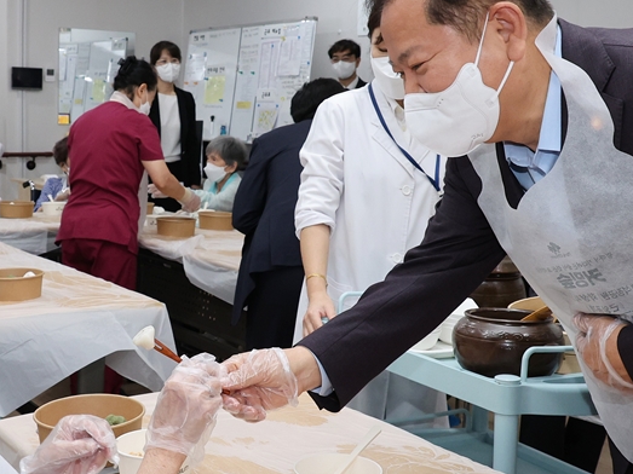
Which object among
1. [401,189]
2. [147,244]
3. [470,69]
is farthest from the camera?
[147,244]

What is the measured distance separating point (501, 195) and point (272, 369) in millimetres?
433

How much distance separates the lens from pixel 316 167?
2.70m

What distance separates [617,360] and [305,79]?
6.41 m

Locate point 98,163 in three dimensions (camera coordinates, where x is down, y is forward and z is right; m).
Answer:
(-0.32, 4.23, -0.95)

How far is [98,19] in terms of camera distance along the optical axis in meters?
9.15

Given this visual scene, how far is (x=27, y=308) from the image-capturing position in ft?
9.63

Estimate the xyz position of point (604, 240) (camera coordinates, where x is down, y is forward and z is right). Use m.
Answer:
(0.00, 1.32, 0.39)

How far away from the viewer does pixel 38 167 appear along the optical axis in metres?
9.16

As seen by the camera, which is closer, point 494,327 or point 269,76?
point 494,327

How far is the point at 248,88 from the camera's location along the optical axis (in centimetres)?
830

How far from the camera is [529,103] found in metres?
1.36

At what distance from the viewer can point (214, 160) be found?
18.1 ft

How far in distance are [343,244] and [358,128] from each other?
12.9 inches

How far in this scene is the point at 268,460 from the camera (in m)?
1.62

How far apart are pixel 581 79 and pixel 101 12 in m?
8.43

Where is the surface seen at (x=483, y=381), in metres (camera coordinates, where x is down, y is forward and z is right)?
(0.28, 1.88, 0.33)

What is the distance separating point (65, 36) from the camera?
29.5ft

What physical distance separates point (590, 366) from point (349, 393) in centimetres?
40

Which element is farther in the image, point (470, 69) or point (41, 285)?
point (41, 285)

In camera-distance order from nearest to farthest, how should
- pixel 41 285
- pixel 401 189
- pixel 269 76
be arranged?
pixel 401 189 → pixel 41 285 → pixel 269 76

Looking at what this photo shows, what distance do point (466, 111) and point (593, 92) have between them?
17 centimetres

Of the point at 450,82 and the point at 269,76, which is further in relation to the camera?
the point at 269,76
